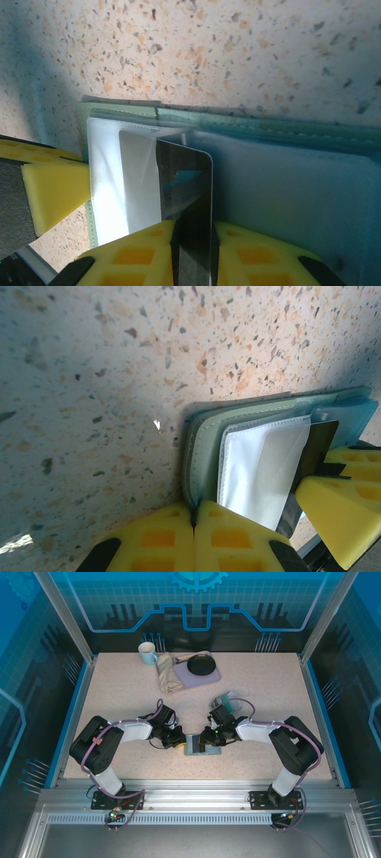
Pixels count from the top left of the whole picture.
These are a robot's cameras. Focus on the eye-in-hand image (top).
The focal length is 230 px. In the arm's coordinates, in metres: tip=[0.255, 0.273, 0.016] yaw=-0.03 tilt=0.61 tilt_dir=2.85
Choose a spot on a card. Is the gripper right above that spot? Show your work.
Card: at (185, 196)
Going straight down, the gripper lands at: (194, 231)
Offset right in the picture ≈ -0.004 m
Offset up in the picture ≈ 0.015 m
Picture right, in the arm's axes = (cos(yaw), sin(yaw)) = (cos(-0.03), sin(-0.03)) = (1.000, -0.030)
Picture up, in the arm's axes = (-sin(yaw), cos(yaw)) = (0.030, 1.000)
Move = offset right · picture right + offset up · picture up = -0.004 · (1.000, -0.030) + 0.015 · (0.030, 1.000) = (-0.004, 0.015) m
Goal = tip + move = (0.255, 0.273) + (-0.004, 0.015) = (0.251, 0.288) m
Distance to move = √((-0.004)² + 0.015²) = 0.016 m
Lined up (within 0.02 m)? 0.016 < 0.02, so yes
